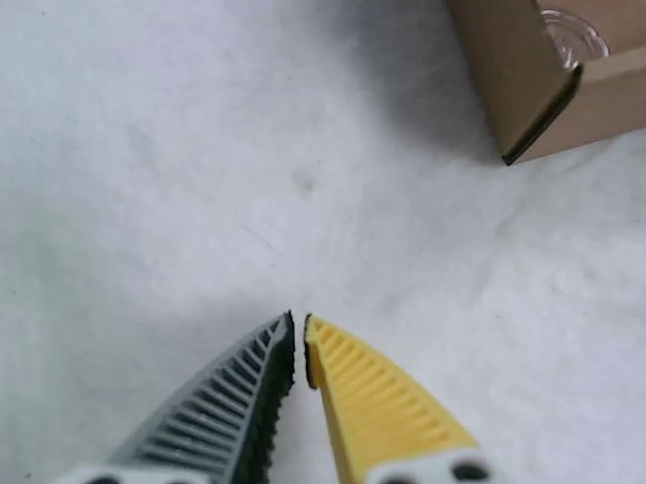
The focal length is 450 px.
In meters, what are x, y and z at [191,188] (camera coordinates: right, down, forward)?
(-0.047, -0.019, 0.161)

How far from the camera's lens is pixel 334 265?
15.4cm

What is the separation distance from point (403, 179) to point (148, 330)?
3.99 inches

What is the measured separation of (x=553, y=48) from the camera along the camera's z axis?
105 mm

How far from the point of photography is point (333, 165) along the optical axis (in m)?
0.158

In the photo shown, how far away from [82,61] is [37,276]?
0.081m

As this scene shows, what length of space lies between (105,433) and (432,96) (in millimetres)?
161

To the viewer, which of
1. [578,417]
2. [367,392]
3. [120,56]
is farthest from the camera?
[120,56]

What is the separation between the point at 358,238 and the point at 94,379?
0.334ft

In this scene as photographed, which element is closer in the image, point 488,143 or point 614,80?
point 614,80

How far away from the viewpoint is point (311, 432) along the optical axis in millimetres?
147

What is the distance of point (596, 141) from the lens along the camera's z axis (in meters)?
0.155

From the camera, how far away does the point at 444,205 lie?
0.504 feet

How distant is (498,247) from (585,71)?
64 millimetres

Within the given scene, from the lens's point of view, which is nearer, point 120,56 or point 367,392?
point 367,392

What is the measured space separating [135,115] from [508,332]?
0.487 ft

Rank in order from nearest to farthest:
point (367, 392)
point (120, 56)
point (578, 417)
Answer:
point (367, 392)
point (578, 417)
point (120, 56)

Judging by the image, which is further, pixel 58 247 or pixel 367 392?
pixel 58 247

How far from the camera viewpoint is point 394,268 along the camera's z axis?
0.153 metres

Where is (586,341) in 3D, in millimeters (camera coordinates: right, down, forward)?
(83, 32, 145)

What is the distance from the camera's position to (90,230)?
6.25 inches

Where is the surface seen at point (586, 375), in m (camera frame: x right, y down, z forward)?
(0.083, 0.042, 0.144)

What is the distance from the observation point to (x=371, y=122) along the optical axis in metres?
0.159
